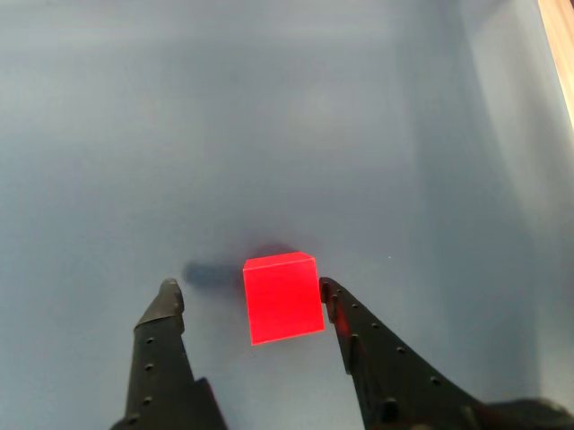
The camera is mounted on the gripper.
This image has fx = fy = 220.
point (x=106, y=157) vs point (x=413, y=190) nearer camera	point (x=106, y=157)
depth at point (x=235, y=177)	15.1 centimetres
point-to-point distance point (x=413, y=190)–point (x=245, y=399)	19.3 centimetres
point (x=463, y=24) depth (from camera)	16.4 centimetres
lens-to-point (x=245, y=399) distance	15.4 centimetres
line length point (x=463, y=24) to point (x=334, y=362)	27.3 centimetres
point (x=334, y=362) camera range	16.0 centimetres
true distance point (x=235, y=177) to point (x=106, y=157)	8.2 centimetres
